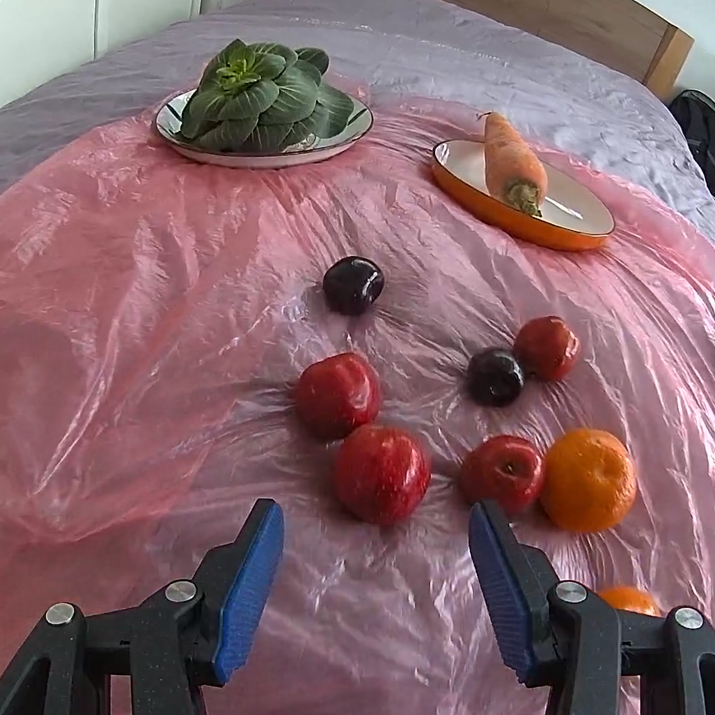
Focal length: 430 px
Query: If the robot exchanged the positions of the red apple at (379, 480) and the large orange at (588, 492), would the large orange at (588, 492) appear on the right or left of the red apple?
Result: Left.
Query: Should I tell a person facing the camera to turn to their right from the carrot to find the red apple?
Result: Yes.
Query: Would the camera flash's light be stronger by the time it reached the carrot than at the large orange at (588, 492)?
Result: No.
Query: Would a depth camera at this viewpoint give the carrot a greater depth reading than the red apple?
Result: Yes.
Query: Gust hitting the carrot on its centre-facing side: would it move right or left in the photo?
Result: Right.
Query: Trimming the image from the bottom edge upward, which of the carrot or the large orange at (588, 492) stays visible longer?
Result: The carrot.
